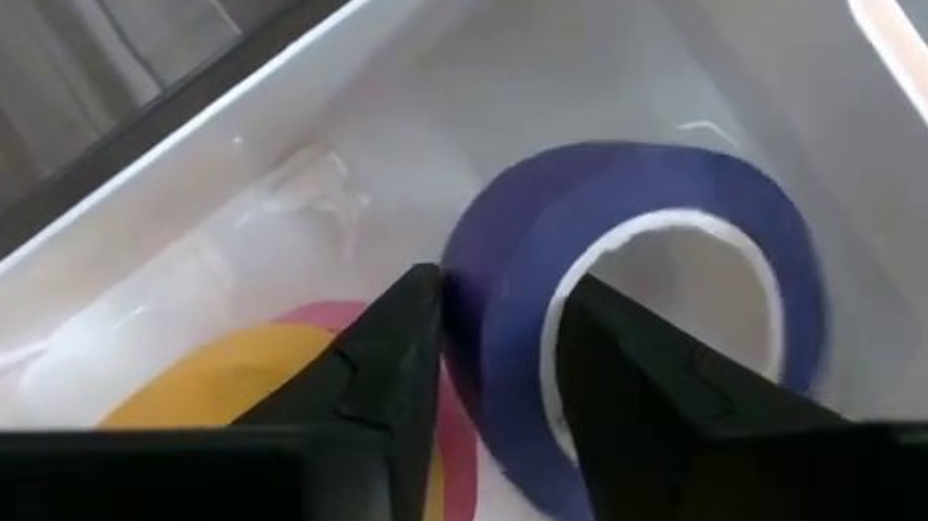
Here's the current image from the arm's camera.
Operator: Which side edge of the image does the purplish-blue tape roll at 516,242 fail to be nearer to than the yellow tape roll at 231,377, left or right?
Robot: left
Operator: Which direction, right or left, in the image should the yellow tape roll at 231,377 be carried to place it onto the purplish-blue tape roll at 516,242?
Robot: right
